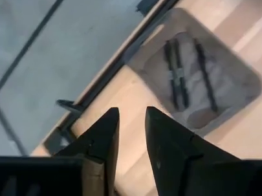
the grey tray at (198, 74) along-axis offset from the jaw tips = 289 mm
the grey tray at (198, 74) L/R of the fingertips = Right
